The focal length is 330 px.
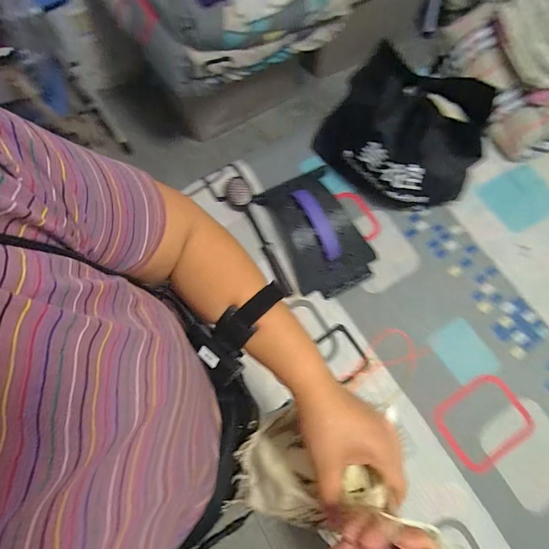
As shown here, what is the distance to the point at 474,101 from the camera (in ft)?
2.52

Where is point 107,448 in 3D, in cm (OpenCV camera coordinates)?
(-9.3, 9.6, 18.4)

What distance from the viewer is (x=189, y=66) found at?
3.697ft

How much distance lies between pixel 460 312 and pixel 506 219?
12.41 inches

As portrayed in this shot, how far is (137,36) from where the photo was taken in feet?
3.81

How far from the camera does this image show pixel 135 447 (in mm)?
201

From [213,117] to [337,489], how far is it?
1.75 metres

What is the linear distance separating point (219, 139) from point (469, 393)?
1535mm

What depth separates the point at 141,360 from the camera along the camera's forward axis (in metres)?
0.21

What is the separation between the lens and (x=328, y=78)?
174.7 cm

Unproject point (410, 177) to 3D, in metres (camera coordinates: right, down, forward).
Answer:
(0.340, -0.242, 0.834)

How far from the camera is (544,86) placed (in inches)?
34.93

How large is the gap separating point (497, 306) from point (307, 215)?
1.873 feet

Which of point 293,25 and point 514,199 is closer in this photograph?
point 514,199

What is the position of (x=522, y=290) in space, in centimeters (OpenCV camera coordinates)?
(67.9, 4.4, 91.0)

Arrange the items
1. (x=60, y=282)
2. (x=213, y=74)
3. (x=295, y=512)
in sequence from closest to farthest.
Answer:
(x=60, y=282) < (x=295, y=512) < (x=213, y=74)

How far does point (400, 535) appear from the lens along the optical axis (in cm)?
24.0

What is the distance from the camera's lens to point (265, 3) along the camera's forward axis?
3.531 ft

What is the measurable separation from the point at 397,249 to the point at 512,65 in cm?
60.3

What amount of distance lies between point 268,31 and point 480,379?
126.0 centimetres

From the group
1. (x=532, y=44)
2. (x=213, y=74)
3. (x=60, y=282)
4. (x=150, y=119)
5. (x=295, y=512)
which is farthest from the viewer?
(x=150, y=119)

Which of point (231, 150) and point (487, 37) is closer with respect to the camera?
point (487, 37)

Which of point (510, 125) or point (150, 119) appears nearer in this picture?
point (510, 125)
